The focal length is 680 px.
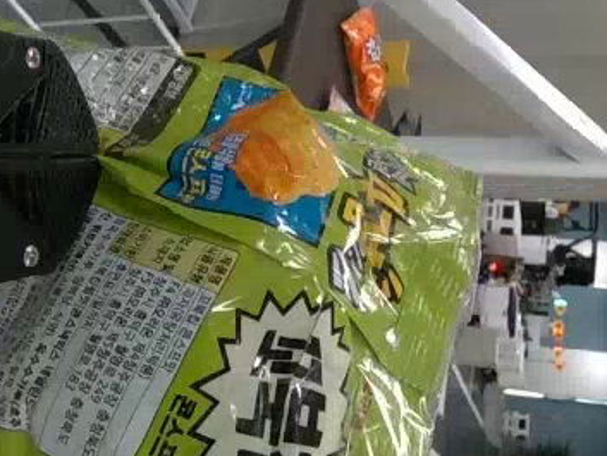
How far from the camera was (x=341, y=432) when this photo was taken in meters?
0.153

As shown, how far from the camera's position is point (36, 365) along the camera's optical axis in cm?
15.8

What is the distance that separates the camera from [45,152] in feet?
0.495

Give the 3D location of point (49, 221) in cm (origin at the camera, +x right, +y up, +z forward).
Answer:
(-5.6, 0.2, 15.3)

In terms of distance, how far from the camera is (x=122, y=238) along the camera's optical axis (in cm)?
16.5

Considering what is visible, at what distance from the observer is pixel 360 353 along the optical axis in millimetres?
163

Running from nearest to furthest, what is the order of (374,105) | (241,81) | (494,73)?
(241,81) < (494,73) < (374,105)

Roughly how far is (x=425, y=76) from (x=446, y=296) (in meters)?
1.802

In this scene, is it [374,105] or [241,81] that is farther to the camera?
[374,105]

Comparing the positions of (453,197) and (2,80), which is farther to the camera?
(453,197)

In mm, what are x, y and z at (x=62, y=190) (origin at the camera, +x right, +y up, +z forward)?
(-55, 9, 156)

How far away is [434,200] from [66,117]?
104mm

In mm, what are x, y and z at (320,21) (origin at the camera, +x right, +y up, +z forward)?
(35, 428, 1370)

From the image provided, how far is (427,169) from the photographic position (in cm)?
20.3

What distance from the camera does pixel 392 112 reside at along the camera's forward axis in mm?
1888

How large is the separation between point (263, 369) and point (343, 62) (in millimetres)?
1392

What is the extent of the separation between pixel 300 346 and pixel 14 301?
0.068 m

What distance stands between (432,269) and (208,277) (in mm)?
65

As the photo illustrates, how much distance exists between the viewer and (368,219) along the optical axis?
176 mm

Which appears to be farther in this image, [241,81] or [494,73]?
[494,73]

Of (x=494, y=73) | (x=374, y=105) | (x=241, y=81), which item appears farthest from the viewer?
(x=374, y=105)

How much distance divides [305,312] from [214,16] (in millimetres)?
2120

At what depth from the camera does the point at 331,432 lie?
151 mm
